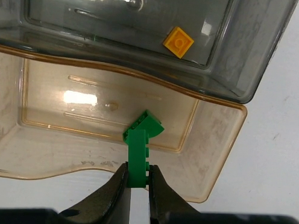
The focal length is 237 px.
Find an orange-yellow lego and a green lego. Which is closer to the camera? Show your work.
Orange-yellow lego: pixel (177, 42), depth ≈ 17.4 cm
Green lego: pixel (138, 152), depth ≈ 13.1 cm
Comparison: 13.1 < 17.4
Closer: green lego
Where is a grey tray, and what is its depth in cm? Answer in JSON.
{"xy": [259, 48], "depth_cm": 14.1}
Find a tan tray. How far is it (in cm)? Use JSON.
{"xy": [6, 103], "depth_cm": 16.7}
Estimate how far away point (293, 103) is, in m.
0.224
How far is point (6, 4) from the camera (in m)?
0.142
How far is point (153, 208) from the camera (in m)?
0.082
